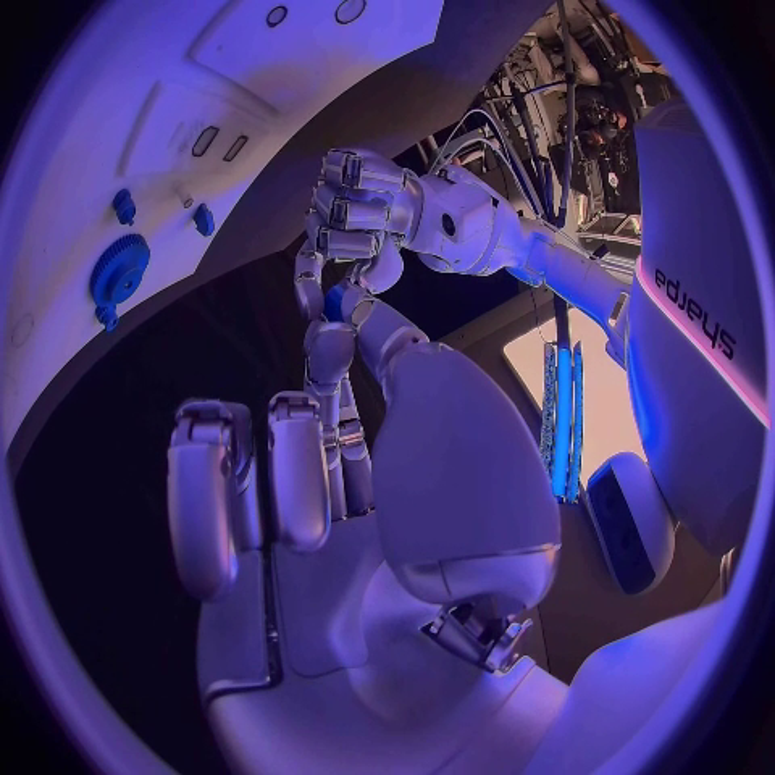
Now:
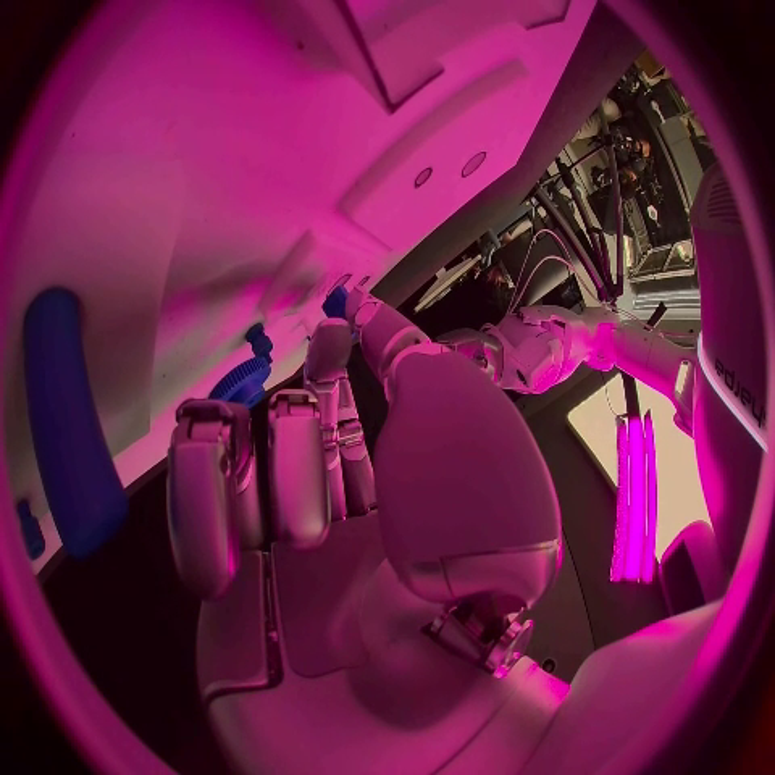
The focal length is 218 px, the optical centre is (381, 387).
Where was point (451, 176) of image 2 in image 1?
[320, 19]
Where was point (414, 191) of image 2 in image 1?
[269, 30]
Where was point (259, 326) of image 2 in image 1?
[125, 194]
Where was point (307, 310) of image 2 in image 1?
[173, 172]
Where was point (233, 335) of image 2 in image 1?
[98, 202]
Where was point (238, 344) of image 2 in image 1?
[106, 214]
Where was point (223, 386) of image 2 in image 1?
[99, 267]
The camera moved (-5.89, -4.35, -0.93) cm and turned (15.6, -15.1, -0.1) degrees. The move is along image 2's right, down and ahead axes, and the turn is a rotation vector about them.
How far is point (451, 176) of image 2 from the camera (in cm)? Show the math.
In image 1: (320, 19)
Lens distortion: too large to triangulate
Depth by eye ~ 11.2 cm
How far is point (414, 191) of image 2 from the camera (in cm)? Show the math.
In image 1: (269, 30)
Lens distortion: too large to triangulate
Depth by eye ~ 10.5 cm
